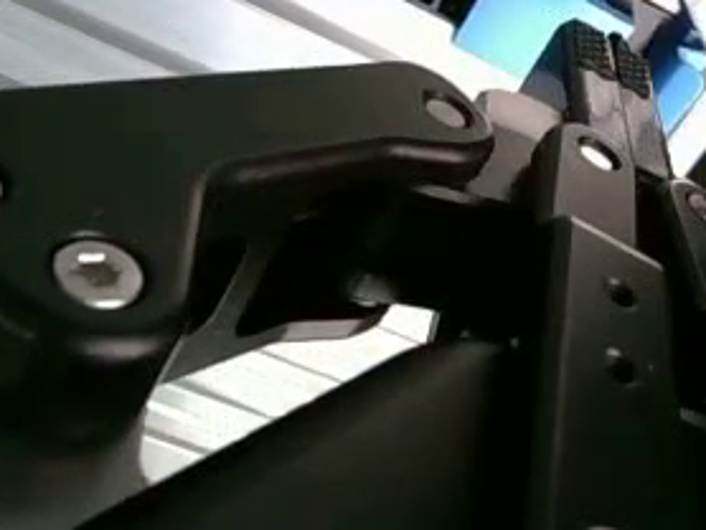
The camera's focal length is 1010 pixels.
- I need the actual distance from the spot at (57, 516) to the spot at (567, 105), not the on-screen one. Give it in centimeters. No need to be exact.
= 9
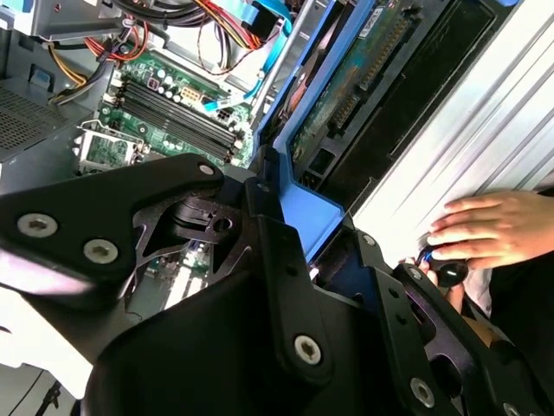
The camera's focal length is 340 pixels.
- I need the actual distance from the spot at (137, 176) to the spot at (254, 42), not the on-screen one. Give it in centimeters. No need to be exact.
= 27
